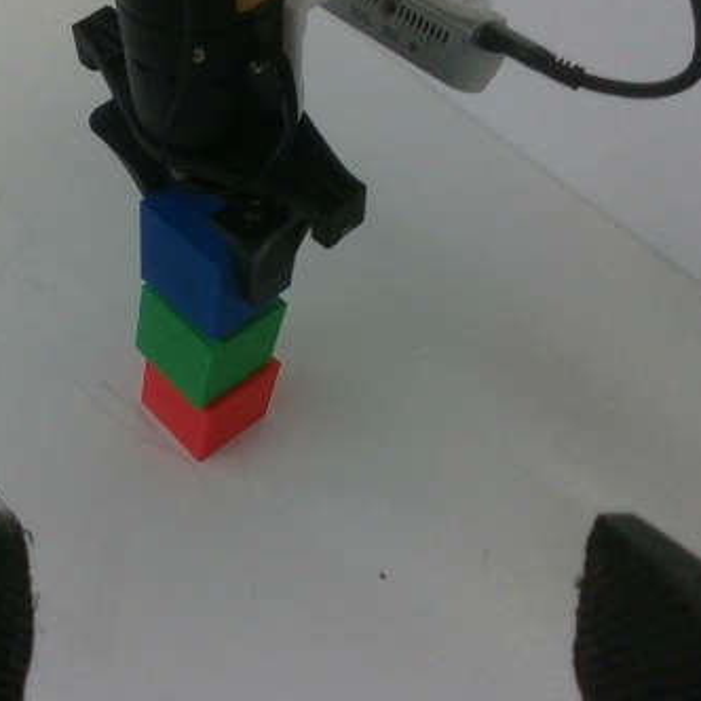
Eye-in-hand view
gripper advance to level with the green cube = 31.1 cm
